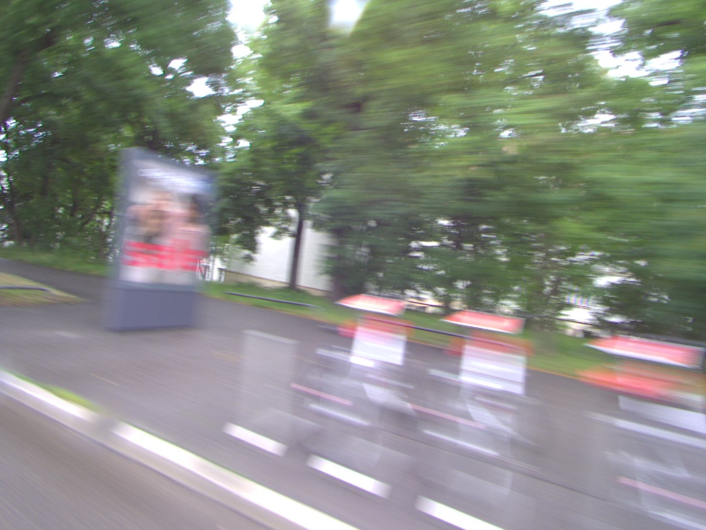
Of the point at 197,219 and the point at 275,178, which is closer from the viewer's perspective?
the point at 197,219

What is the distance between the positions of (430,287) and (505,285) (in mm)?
1700

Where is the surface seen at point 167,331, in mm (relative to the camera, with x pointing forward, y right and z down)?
(6836, -2898, 992)

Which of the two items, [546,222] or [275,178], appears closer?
[546,222]

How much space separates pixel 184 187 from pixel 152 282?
1.49 metres

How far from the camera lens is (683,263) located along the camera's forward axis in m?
5.98

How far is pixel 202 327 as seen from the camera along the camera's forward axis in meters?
7.63

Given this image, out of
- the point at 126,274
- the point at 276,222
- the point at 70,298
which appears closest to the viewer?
the point at 126,274

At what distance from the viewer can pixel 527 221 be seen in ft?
23.4

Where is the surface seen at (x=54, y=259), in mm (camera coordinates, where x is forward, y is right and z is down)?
(18146, -12266, -212)

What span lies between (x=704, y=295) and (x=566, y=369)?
7.34ft

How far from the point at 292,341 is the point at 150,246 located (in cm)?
255

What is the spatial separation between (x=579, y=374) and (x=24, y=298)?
32.3 feet

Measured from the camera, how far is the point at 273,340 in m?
7.11

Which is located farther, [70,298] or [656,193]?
[70,298]

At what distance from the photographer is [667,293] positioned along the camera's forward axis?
263 inches

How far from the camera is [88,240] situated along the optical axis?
2736 centimetres

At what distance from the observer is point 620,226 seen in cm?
923

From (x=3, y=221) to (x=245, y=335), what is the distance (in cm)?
2556

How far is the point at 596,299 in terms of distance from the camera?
364 inches

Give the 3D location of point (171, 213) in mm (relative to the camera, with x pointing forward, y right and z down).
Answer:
(6742, -2771, -757)

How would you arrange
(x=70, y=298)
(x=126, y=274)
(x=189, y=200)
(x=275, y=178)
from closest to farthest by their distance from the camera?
1. (x=126, y=274)
2. (x=189, y=200)
3. (x=70, y=298)
4. (x=275, y=178)

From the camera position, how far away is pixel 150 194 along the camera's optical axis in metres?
6.44
